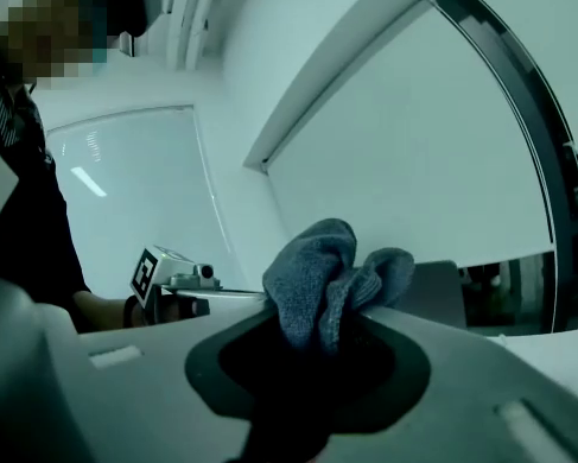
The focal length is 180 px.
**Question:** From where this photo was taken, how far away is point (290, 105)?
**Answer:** ~73 centimetres.

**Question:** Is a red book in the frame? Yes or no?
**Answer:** No.

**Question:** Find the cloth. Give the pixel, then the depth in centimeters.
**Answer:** (322, 271), 10 centimetres

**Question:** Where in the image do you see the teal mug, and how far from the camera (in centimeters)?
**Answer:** No teal mug in view.

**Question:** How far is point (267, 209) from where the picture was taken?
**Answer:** ~126 centimetres.

